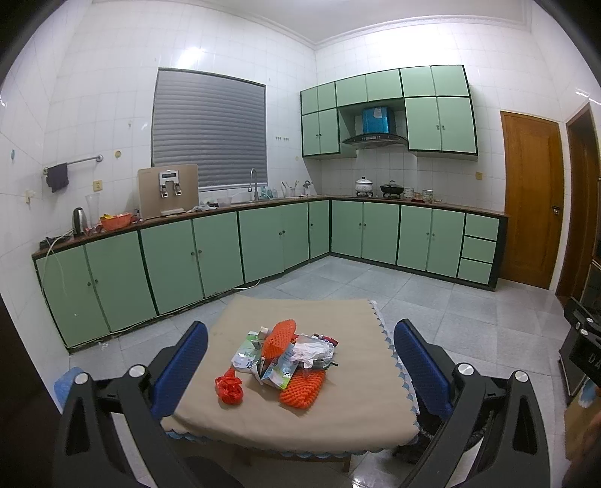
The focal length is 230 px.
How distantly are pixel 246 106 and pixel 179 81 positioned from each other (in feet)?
3.011

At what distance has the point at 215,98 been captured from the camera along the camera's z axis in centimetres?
199.3

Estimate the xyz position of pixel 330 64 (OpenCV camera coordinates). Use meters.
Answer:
(0.483, -3.128, 2.761)

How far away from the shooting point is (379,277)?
2.338 meters

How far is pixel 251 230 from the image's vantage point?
2102 mm

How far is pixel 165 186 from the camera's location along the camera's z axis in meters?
1.608

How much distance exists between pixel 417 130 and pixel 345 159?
129.6cm

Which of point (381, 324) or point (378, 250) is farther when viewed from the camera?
point (378, 250)

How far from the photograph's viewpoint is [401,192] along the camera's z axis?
97.21 inches

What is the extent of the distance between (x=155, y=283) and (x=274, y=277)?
125.8cm

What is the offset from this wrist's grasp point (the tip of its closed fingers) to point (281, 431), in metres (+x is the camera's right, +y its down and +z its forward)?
(-0.039, 0.312, 0.225)

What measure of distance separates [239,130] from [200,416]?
2.711 m

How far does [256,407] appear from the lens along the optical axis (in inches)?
16.29

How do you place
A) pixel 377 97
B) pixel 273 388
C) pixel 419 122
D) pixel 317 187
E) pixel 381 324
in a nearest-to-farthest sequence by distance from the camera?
pixel 273 388, pixel 381 324, pixel 419 122, pixel 377 97, pixel 317 187

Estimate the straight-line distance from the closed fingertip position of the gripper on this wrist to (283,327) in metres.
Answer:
0.429

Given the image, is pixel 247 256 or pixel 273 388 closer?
pixel 273 388

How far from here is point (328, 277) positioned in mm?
2408

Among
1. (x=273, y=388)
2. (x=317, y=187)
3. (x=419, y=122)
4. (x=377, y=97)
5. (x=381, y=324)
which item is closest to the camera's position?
(x=273, y=388)

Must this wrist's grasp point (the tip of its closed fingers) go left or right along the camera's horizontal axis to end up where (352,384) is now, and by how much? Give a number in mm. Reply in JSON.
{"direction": "right", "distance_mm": 121}

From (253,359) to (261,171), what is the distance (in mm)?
2518

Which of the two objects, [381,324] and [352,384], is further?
[381,324]

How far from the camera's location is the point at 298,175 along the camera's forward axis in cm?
314.8

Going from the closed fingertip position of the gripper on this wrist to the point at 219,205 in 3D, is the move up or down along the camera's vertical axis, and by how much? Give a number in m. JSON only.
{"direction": "up", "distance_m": 0.471}

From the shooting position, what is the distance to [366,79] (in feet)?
7.055

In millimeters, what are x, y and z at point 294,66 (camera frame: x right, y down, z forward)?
(-103, -2876, 2622)

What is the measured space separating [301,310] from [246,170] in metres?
2.179

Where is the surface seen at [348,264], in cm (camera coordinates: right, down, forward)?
(57.2, 10.6, 274.9)
